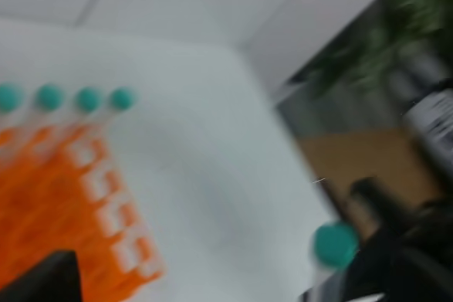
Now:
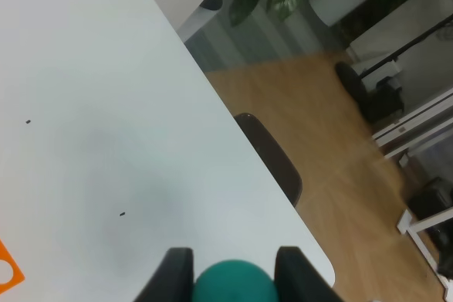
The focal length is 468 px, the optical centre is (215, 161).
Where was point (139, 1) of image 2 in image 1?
[245, 77]
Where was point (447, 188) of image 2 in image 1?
out of view
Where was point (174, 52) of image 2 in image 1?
[270, 118]
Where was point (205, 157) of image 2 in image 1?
[292, 204]
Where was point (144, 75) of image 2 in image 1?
[246, 134]
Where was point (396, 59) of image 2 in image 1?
out of view
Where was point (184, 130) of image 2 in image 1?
[275, 180]
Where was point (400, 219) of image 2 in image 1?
out of view
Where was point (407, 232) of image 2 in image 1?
out of view
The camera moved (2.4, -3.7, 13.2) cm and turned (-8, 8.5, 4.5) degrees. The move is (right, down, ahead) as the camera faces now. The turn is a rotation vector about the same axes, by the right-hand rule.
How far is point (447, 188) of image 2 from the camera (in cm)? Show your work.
Match in image 1: out of view, so can't triangulate
Depth by eye ≈ 367.7 cm
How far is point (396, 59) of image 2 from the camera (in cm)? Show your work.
Match in image 1: out of view, so can't triangulate
Depth by eye ≈ 399.4 cm
